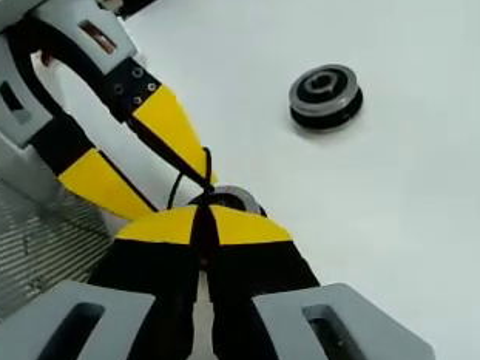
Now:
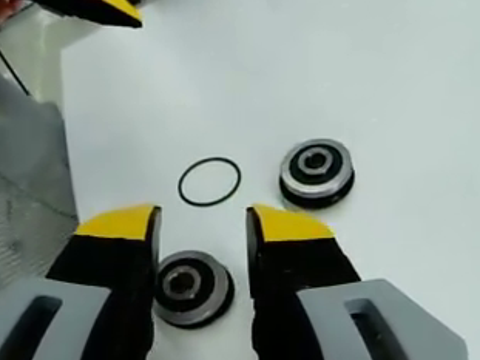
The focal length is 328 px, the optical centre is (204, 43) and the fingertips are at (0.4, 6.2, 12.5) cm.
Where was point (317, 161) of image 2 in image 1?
[322, 81]
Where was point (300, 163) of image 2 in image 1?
[306, 86]
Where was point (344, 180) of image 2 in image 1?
[352, 95]
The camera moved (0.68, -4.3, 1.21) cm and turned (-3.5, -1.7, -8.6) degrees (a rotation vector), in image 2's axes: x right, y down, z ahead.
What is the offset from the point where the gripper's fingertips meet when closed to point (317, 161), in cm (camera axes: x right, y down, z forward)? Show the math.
Match in image 1: (322, 81)
Lens distortion: too large to triangulate
Depth by eye ≈ 16.9 cm
Right of the camera ≈ 6.4 cm
Down from the camera ≈ 6.7 cm
From the fingertips = (right, down, depth) − fingertips = (6.4, 6.7, 16.9) − (0.4, 6.2, 12.5) = (6.0, 0.5, 4.4) cm
Would closing now pinch that exact spot? no
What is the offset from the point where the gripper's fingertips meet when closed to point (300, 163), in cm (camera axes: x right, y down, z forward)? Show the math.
Match in image 1: (306, 86)
Lens distortion: noticeable, but triangulation still works here
Without the rotation = (306, 86) rotated by (3.5, 1.7, 8.6) degrees = (310, 82)
Disparity in y = 82 − 163 = -81 px
Pixels from centre = 82 − 43 = 39 px
Depth = (focal length × move down − pixels from centre × move ahead) / disparity = (328 × (-4.3) − 39 × 1.21) / (-81) = (-1410.4 − 47.19) / (-81) = -1457.59 / (-81) = 18.0 cm
Right of the camera ≈ 5.7 cm
Down from the camera ≈ 7.1 cm
From the fingertips = (right, down, depth) − fingertips = (5.7, 7.1, 18.0) − (0.4, 6.2, 12.5) = (5.3, 0.9, 5.5) cm
Would closing now pinch that exact spot? no
